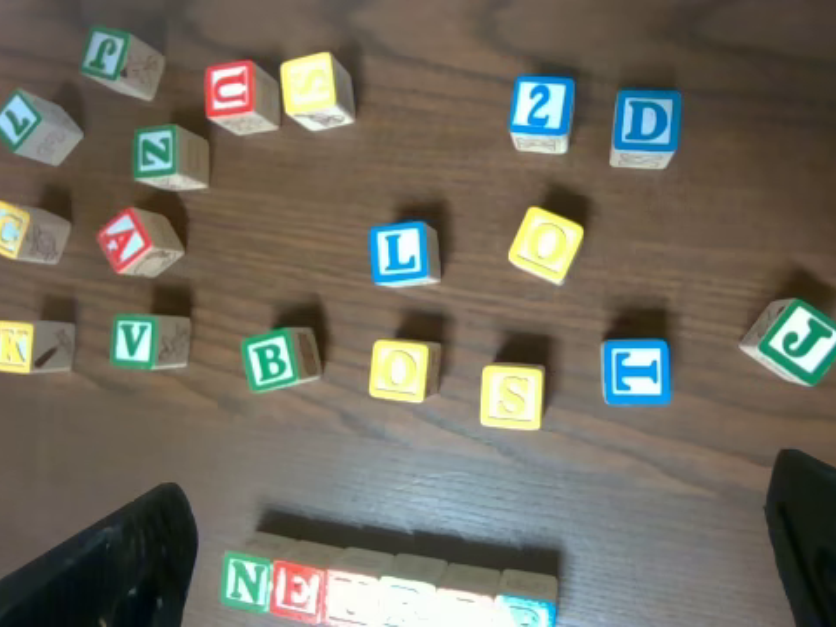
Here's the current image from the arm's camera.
- If each object's y is its pixel distance from the top edge of the image, which is farther from zero, the green-edged cube at pixel (795, 340) or the wooden cube at pixel (37, 129)?
- The green-edged cube.
- Suppose the picture is drawn on a screen starting at its top row. Which shows up first, the green-edged cube at pixel (795, 340) or the wooden cube at pixel (37, 129)?
- The wooden cube.
- From the camera's own point of view, is the wooden cube at pixel (37, 129) toward its left or right?
- Left.
- To crop this photo so the wooden cube at pixel (37, 129) stays in but the green-edged cube at pixel (795, 340) is cut off, which side should I trim from, left or right?
- Right.
- Seen from the wrist camera, if the gripper carried a box over to the green-edged cube at pixel (795, 340), which way would the gripper move, left or right?
- Right.
